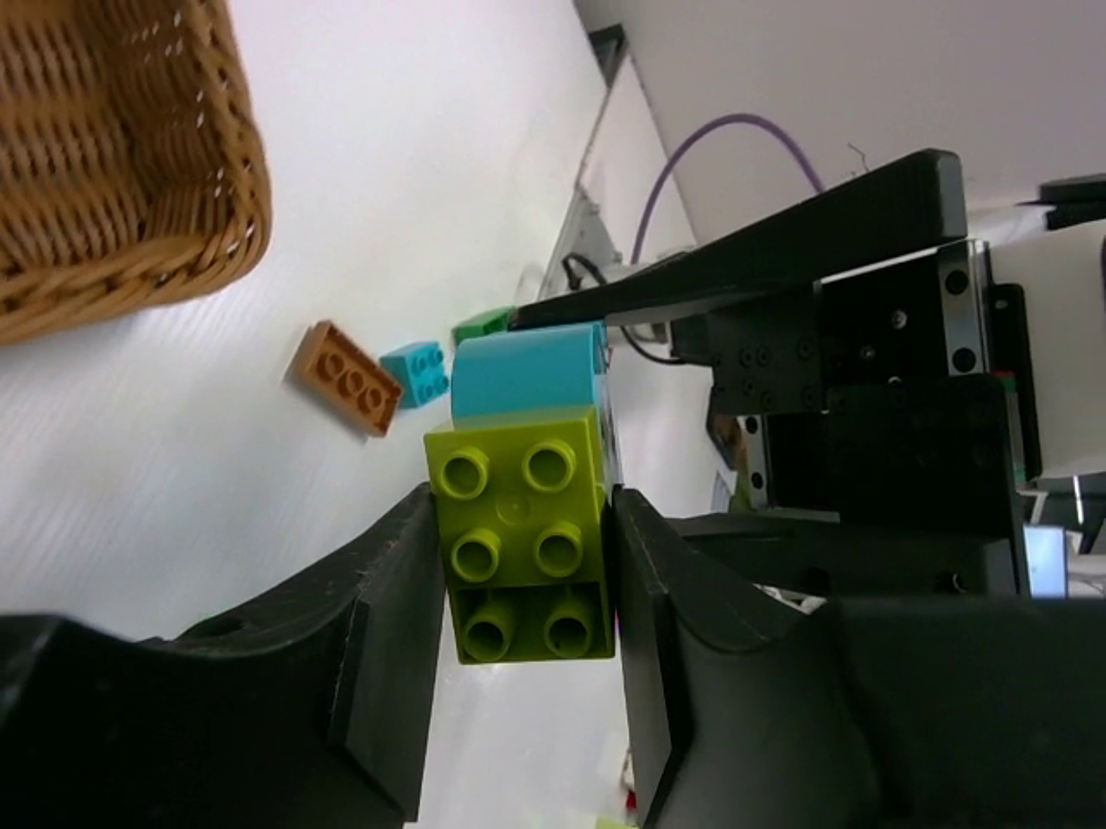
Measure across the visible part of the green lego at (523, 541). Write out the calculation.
Physical span ≈ 4.9 cm
Edges: (509, 415), (537, 660)
Span in the image = √((537 − 509)² + (660 − 415)²) = 247 px
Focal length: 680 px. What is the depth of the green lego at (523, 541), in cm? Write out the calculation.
Distance from the camera = focal length × physical span / span in the image = 680 × 4.9 / 247 = 13.5 cm
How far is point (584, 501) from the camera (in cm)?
12.8
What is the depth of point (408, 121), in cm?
40.1
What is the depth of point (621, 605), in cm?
10.9
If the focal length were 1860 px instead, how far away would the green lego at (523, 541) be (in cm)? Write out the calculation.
Distance from the camera = focal length × physical span / span in the image = 1860 × 4.9 / 247 = 36.9 cm
